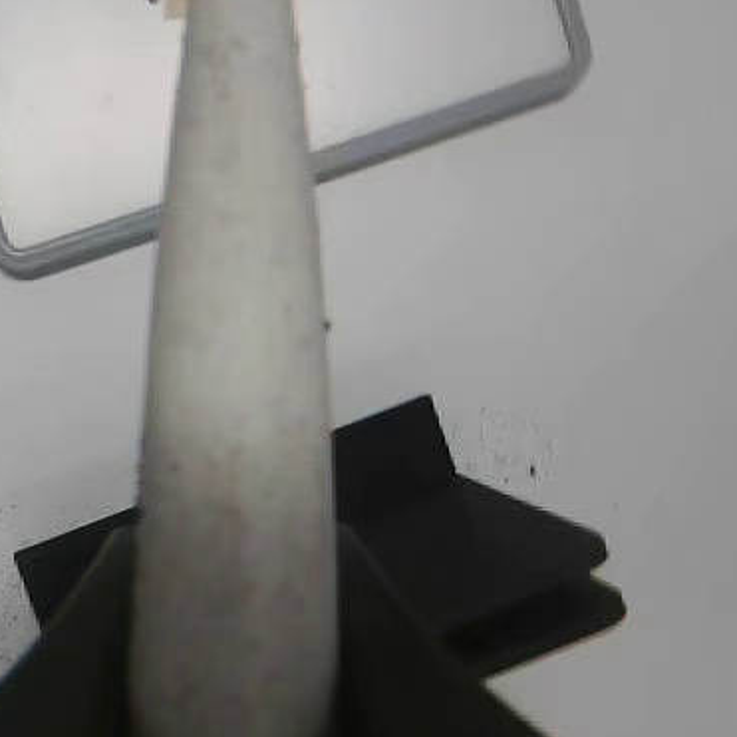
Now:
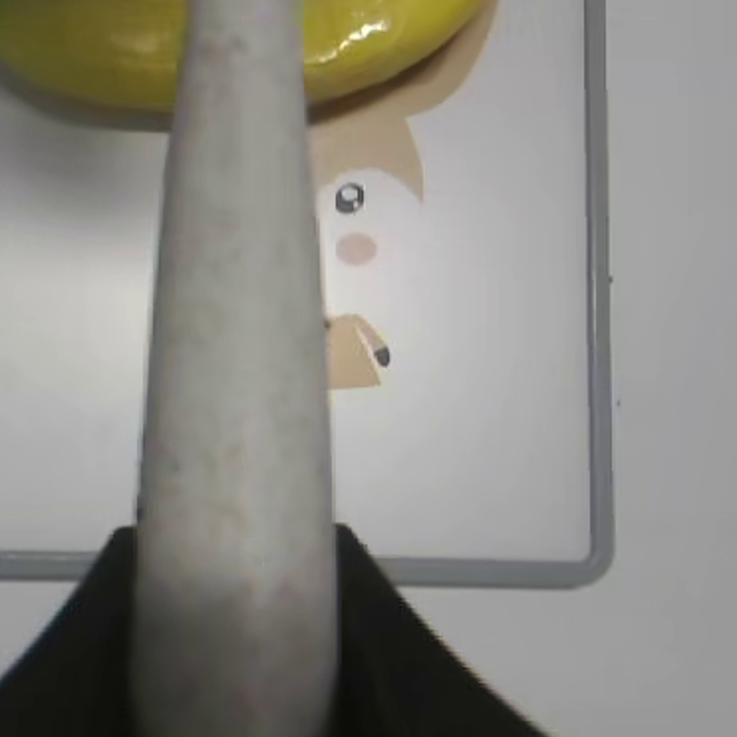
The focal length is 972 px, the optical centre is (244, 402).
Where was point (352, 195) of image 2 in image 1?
out of view
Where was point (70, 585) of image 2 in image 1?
[126, 250]
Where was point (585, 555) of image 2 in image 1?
[564, 60]
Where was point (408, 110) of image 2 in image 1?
out of view
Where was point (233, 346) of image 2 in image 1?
moved
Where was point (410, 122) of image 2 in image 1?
out of view
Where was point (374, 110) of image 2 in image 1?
out of view
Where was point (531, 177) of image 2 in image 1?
out of view
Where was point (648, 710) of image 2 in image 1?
[655, 179]
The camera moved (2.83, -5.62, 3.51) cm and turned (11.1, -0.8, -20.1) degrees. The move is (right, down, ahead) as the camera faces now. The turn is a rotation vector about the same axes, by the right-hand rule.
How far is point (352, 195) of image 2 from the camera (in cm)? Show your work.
Match in image 1: out of view, so can't triangulate
Estimated depth ≈ 32.4 cm
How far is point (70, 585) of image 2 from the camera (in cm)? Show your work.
Match in image 1: (126, 250)
Lens distortion: small
With the camera's turn undone = (126, 250) rotated by (-11.1, 0.8, 20.1) degrees = (167, 407)
Shift in y = 407 − 585 = -178 px
Pixels from centre = 407 − 402 = 5 px
Depth = (focal length × move down − pixels from centre × move ahead) / shift = (972 × (-5.62) − 5 × 3.51) / (-178) = (-5462.64 − 17.55) / (-178) = -5480.19 / (-178) = 30.8 cm
